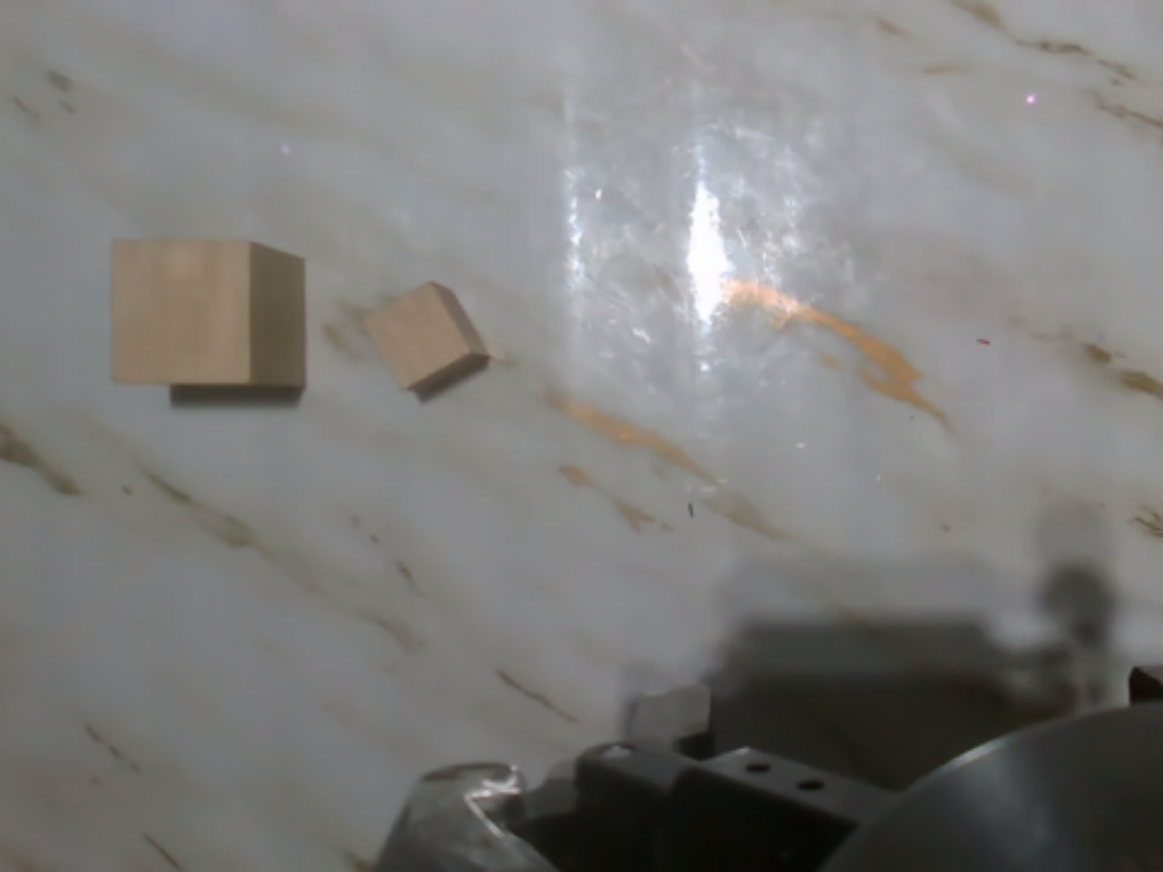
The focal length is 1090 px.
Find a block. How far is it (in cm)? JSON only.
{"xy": [204, 294], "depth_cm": 37.9}
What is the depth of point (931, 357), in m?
0.426
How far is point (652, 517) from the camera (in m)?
0.427
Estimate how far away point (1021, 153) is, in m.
0.424
